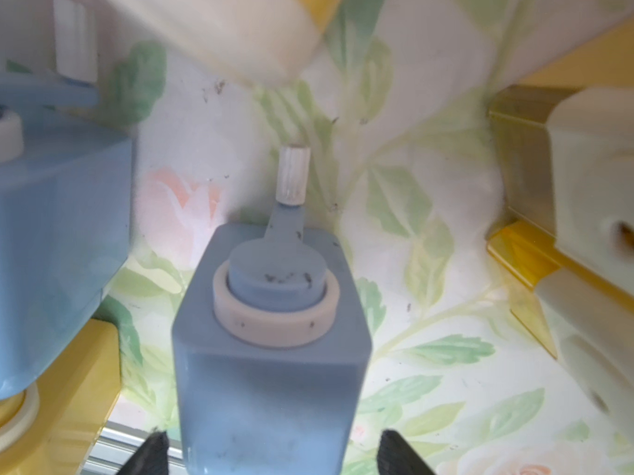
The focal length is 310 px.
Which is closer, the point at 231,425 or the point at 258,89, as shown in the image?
the point at 231,425

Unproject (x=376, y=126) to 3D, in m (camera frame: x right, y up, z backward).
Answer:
(0.021, 0.039, -0.127)

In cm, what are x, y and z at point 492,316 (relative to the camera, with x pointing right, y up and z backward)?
(8.9, -3.9, -17.4)

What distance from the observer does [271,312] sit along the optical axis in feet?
0.253

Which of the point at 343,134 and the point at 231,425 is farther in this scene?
the point at 343,134

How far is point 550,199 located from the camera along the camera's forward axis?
0.358ft

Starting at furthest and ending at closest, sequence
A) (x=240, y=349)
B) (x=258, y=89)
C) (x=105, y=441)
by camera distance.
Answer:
(x=105, y=441)
(x=258, y=89)
(x=240, y=349)

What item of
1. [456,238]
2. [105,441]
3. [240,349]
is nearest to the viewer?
[240,349]

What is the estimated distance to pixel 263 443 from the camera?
0.085 meters

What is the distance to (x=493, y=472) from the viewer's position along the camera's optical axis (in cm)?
24.1

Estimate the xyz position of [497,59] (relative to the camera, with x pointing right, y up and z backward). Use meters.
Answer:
(0.060, 0.056, -0.122)

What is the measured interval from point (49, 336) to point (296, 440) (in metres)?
0.080

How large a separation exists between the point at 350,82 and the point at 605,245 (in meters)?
0.086

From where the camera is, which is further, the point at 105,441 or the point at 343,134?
the point at 105,441

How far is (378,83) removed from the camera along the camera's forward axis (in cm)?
12.1

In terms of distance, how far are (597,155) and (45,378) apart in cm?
20.2

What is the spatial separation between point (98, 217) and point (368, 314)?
13.0 cm

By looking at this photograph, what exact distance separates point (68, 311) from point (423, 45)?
0.477 feet

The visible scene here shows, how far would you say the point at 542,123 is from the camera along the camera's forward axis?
100mm

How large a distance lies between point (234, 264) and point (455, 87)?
10.0cm

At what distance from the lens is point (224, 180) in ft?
0.422

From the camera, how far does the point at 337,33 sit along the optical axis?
0.113 metres

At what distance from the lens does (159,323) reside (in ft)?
0.515
